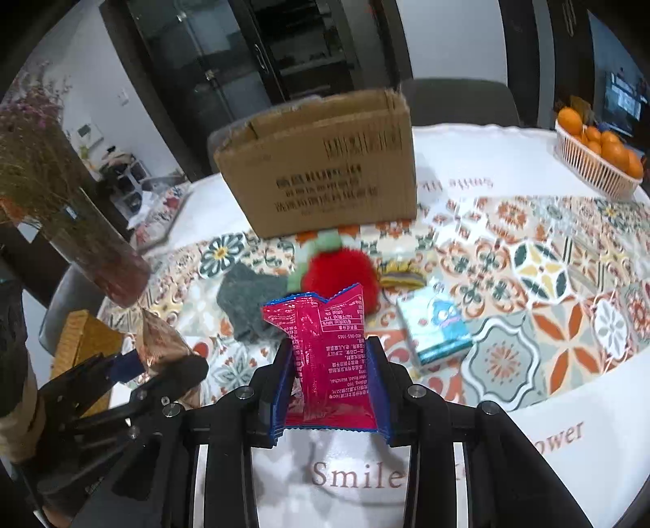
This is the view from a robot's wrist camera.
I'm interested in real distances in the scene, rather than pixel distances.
Pixel (501,157) and pixel (263,392): distance?
Answer:
54.0 cm
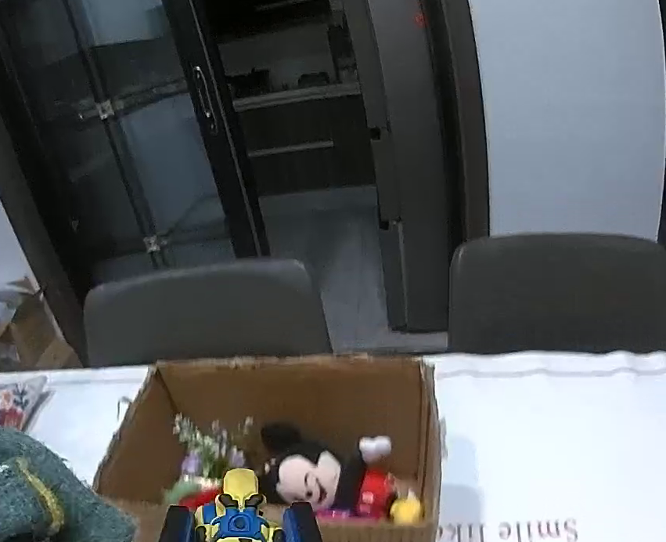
Pixel (480,153) and pixel (412,345): distance?
Answer:
83.3 cm
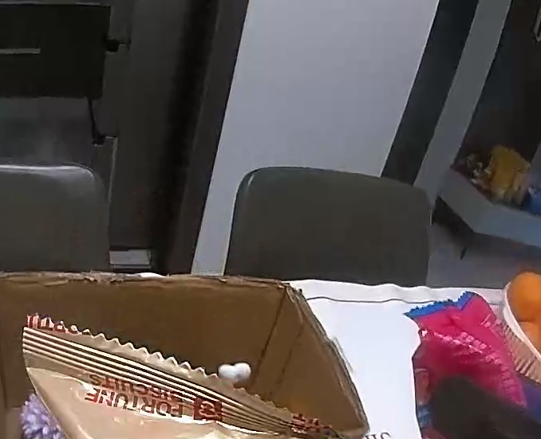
Pixel (456,421) and pixel (531,233): distance?
Answer:
304.0 cm
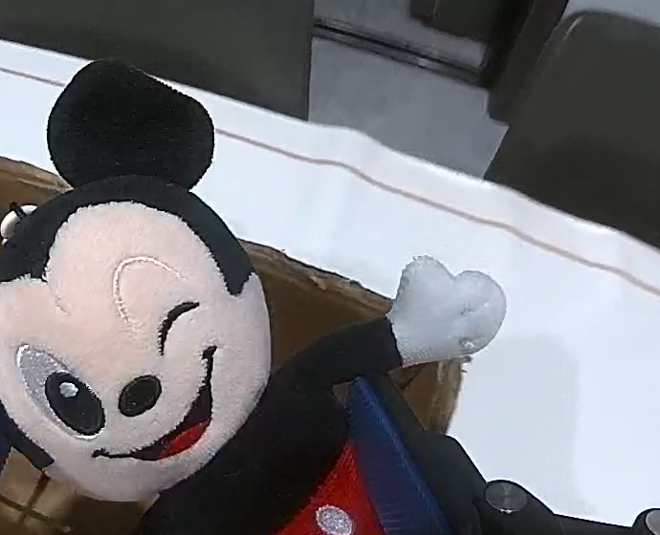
Pixel (370,374) and pixel (587,396): distance?
Answer:
31.3 cm
